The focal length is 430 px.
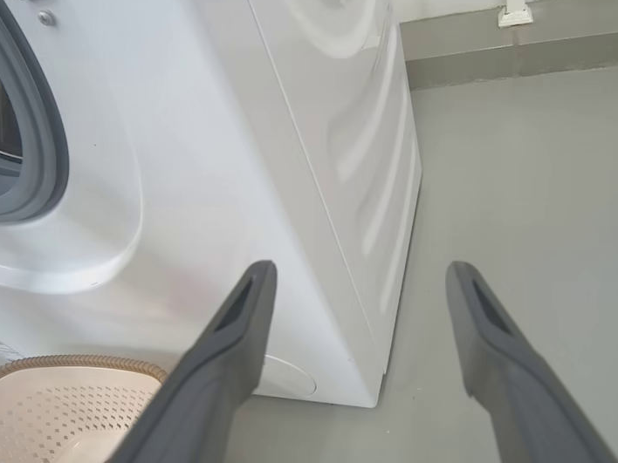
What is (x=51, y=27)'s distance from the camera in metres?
0.234

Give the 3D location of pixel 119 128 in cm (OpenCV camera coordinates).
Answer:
(-11.6, -6.3, 26.9)

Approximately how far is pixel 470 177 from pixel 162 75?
55.7 cm

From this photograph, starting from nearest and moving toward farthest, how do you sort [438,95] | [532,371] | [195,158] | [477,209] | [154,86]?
[532,371] < [154,86] < [195,158] < [477,209] < [438,95]

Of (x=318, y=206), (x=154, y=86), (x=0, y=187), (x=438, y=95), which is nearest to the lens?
(x=154, y=86)

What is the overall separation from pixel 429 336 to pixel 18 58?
18.02 inches

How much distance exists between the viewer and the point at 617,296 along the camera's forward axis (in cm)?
45.4

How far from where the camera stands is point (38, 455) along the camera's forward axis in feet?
1.783

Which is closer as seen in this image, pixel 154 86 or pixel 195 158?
pixel 154 86

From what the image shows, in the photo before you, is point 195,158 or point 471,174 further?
point 471,174

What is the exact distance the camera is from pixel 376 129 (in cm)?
43.9

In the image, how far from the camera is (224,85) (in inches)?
8.36

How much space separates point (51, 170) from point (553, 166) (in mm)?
640

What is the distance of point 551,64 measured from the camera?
2.493 ft

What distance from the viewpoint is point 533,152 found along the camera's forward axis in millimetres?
660

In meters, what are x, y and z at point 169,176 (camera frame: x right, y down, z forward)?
(-0.085, -0.034, 0.269)

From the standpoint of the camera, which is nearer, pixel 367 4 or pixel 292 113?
pixel 292 113

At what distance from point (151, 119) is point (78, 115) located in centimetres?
7.2

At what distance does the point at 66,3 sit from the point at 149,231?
0.154m

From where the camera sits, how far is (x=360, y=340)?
0.393m

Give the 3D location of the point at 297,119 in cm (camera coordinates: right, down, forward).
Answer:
(-0.7, -7.2, 27.4)

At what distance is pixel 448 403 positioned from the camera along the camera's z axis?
17.41 inches

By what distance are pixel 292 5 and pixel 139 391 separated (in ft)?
1.364
